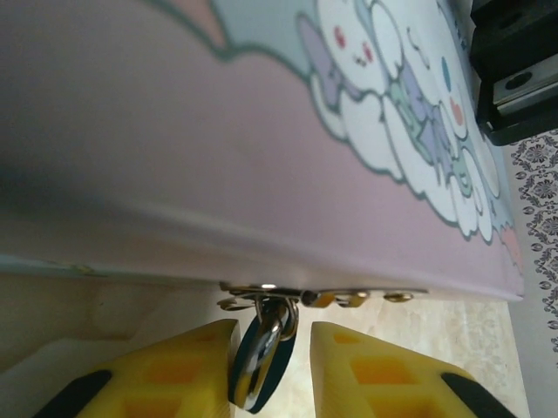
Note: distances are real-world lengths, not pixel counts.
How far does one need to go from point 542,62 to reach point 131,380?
0.394 feet

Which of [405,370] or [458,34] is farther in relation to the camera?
[458,34]

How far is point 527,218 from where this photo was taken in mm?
548

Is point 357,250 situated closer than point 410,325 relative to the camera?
Yes

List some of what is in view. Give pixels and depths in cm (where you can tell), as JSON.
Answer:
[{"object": "teal-blue padlock", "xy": [261, 370], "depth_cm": 7.2}, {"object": "pastel cartoon tin box", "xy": [261, 131]}]

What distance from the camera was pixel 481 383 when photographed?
12.42 inches

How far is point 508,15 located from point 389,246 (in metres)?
0.090

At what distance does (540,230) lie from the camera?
21.12 inches

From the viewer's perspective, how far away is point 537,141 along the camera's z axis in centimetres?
55.1

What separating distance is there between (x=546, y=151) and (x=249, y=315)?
0.630 meters

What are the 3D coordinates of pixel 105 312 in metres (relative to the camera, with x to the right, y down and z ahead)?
(-0.041, 0.024, 0.082)

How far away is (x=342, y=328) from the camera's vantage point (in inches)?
3.32

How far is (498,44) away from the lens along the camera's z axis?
91mm

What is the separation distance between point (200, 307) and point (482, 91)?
4.05 inches

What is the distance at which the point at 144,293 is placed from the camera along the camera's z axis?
3.57 inches

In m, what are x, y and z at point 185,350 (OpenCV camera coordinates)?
(-0.019, 0.029, 0.072)

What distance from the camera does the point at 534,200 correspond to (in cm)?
54.5

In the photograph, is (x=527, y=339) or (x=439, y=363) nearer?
(x=439, y=363)
